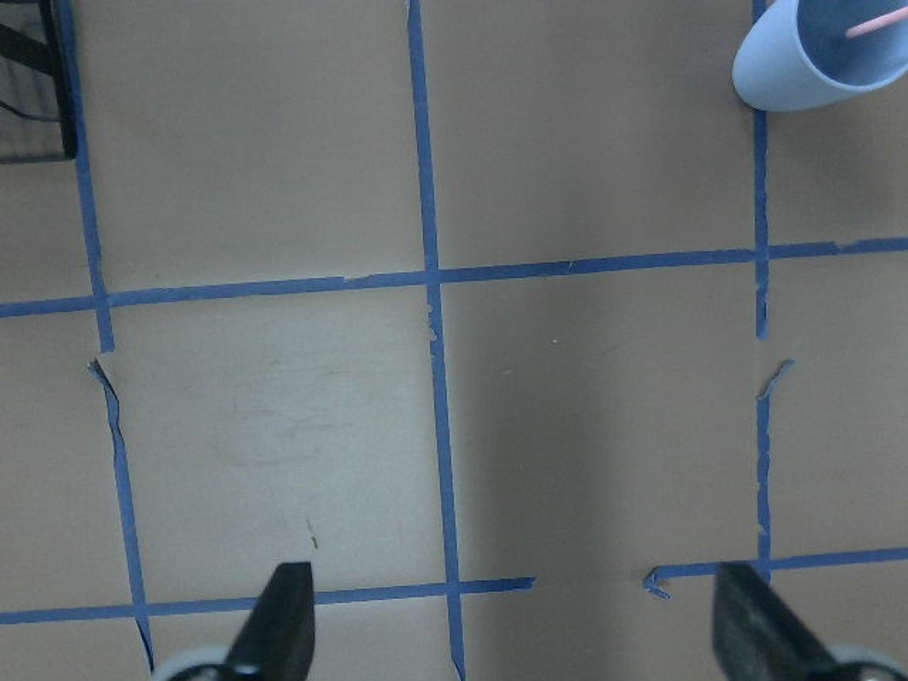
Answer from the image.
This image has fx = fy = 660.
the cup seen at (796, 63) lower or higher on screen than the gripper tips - Higher
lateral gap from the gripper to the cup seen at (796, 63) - Right by 0.177m
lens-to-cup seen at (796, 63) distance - 0.371m
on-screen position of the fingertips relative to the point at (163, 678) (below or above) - Above
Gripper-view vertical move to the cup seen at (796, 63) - Up
